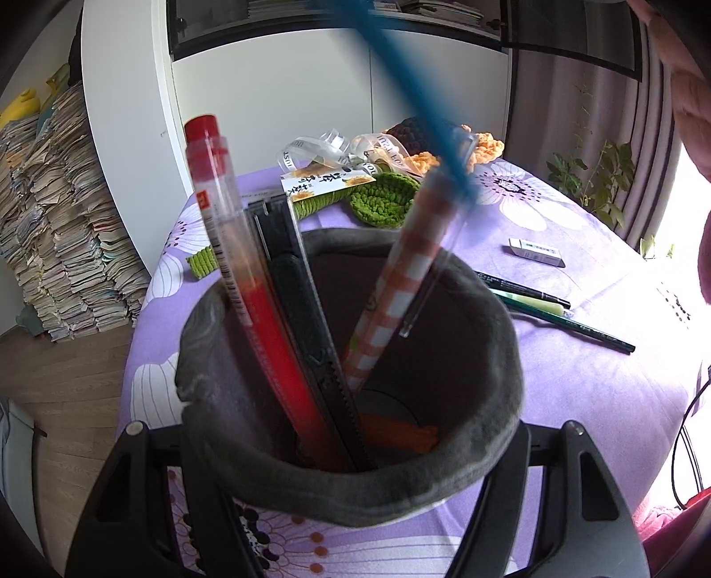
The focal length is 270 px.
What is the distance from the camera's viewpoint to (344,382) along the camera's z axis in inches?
2.78

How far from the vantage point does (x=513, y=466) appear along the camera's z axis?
51 mm

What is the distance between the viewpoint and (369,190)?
0.28 metres

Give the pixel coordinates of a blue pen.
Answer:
(419,98)

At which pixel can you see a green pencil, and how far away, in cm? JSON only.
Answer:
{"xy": [550, 306], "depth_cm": 16.9}

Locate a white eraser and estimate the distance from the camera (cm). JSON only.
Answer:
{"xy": [537, 252], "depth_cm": 21.5}

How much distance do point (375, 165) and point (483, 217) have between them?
13.7cm

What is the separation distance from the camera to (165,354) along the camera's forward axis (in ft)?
0.52

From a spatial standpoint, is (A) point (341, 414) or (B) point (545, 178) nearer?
(A) point (341, 414)

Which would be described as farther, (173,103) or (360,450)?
(173,103)

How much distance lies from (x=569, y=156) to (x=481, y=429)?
876 millimetres

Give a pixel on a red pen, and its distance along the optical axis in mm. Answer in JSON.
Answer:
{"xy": [230, 248], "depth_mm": 53}

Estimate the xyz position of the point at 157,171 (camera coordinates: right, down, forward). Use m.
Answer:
(-0.521, -0.310, 0.517)

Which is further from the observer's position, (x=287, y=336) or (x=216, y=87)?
(x=216, y=87)

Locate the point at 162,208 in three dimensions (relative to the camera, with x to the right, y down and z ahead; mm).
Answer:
(-538, -227, 588)

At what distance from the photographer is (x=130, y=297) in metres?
0.79

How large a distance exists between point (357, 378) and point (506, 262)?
204 mm

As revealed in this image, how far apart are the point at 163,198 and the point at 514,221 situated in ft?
2.59

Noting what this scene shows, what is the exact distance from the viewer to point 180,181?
1.852ft

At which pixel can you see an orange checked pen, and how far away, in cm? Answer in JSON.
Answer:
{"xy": [399, 290], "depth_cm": 6.5}

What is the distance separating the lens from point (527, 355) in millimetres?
150

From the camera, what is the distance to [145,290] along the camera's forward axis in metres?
0.79

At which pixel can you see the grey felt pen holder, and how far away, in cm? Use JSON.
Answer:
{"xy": [480, 449], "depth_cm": 3.7}
